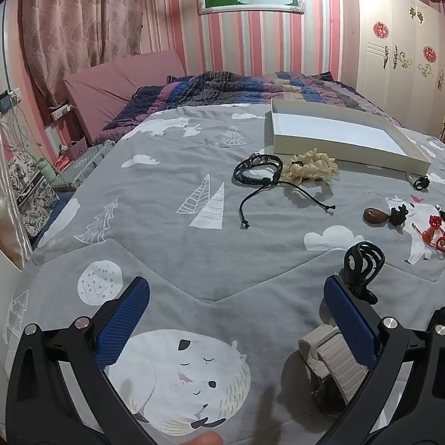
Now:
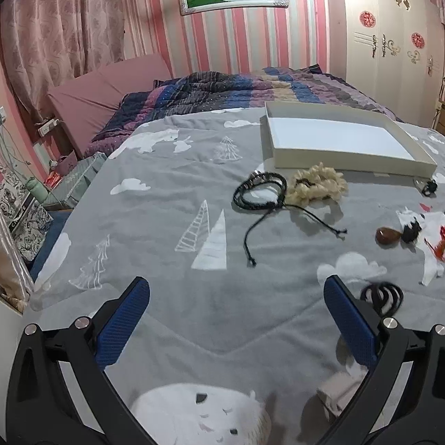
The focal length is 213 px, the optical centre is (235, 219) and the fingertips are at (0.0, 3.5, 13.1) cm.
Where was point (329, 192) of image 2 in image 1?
[320, 171]
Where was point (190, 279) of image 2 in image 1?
[187, 236]
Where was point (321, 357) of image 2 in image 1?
[305, 314]
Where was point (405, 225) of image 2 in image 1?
[393, 208]
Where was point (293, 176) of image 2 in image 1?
[289, 160]
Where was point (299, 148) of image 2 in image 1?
[297, 136]
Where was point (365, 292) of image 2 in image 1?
[348, 258]
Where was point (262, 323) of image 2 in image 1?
[250, 277]
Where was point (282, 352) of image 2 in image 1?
[267, 305]
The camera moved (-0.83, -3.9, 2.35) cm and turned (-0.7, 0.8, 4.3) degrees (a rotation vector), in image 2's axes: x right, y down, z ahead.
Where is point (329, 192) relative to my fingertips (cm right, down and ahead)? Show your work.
Same point in image 1: (320, 171)
Lens distortion: small
Without the rotation = (320, 171) rotated by (0.7, -0.8, -4.3) degrees = (313, 162)
Shift in y = 162 - 192 = -30 px
Pixels from centre = 162 - 219 = -57 px
Depth = (focal length · move down - pixels from centre · move ahead) / shift = (213 · (-3.9) - (-57) · 2.35) / (-30) = (-830.7 - (-133.95)) / (-30) = -696.75 / (-30) = 23.2 cm
Right of the camera ≈ 11.1 cm
Down from the camera ≈ -3.2 cm
Offset = (right, down, depth) - fingertips = (11.1, -3.2, 23.2) - (0.0, 3.5, 13.1) = (11.1, -6.7, 10.1) cm
Between the fingers? no
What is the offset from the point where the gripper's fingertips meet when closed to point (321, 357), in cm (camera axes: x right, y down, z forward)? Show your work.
Same point in image 1: (305, 314)
Lens distortion: too large to triangulate
Depth by eye ≈ 13.6 cm
Right of the camera ≈ 7.0 cm
Down from the camera ≈ 11.2 cm
Offset = (right, down, depth) - fingertips = (7.0, 11.2, 13.6) - (0.0, 3.5, 13.1) = (7.0, 7.7, 0.5) cm
Between the fingers? no
